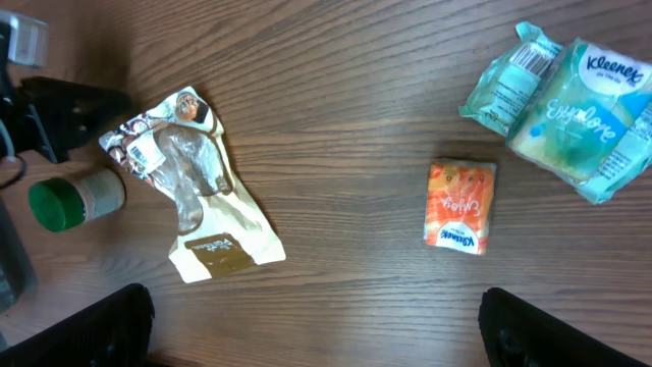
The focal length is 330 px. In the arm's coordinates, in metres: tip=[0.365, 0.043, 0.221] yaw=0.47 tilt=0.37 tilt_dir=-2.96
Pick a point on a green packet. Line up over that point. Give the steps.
Green packet: pixel (510, 77)
Spot straight below the gripper: (414, 145)
Error right in the image: about 0.065 m
Error up in the image: about 0.059 m
Image right, in the arm's axes = (cos(yaw), sin(yaw)) = (cos(0.47), sin(0.47)) = (0.892, 0.453)
Image up, in the arm's axes = (-sin(yaw), cos(yaw)) = (-0.453, 0.892)
Move = error right * image right + error up * image up = 0.065 * (0.892, 0.453) + 0.059 * (-0.453, 0.892) = (0.031, 0.082) m
New position = tip + move = (0.365, 0.043) + (0.031, 0.082) = (0.396, 0.125) m
Distance to move = sqrt(0.031^2 + 0.082^2) = 0.088 m
Lined up before moving (within 0.02 m)? 0.088 >= 0.02, so no
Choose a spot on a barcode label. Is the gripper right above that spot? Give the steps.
Barcode label: pixel (531, 59)
Spot straight below the gripper: (414, 145)
Error right in the image: about 0.076 m
Error up in the image: about 0.072 m
Image right, in the arm's axes = (cos(yaw), sin(yaw)) = (cos(0.47), sin(0.47)) = (0.892, 0.453)
Image up, in the arm's axes = (-sin(yaw), cos(yaw)) = (-0.453, 0.892)
Move = error right * image right + error up * image up = 0.076 * (0.892, 0.453) + 0.072 * (-0.453, 0.892) = (0.035, 0.099) m
New position = tip + move = (0.365, 0.043) + (0.035, 0.099) = (0.400, 0.142) m
Distance to move = sqrt(0.035^2 + 0.099^2) = 0.105 m
Lined up (within 0.02 m)? 0.105 >= 0.02, so no
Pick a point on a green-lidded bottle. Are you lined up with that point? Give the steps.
Green-lidded bottle: pixel (75, 198)
Spot straight below the gripper: (414, 145)
Error right in the image: about -0.390 m
Error up in the image: about -0.085 m
Image right, in the arm's axes = (cos(yaw), sin(yaw)) = (cos(0.47), sin(0.47)) = (0.892, 0.453)
Image up, in the arm's axes = (-sin(yaw), cos(yaw)) = (-0.453, 0.892)
Move = error right * image right + error up * image up = -0.390 * (0.892, 0.453) + (-0.085) * (-0.453, 0.892) = (-0.309, -0.252) m
New position = tip + move = (0.365, 0.043) + (-0.309, -0.252) = (0.056, -0.209) m
Distance to move = sqrt((-0.309)^2 + (-0.252)^2) = 0.399 m
Lined up (within 0.02 m)? 0.399 >= 0.02, so no
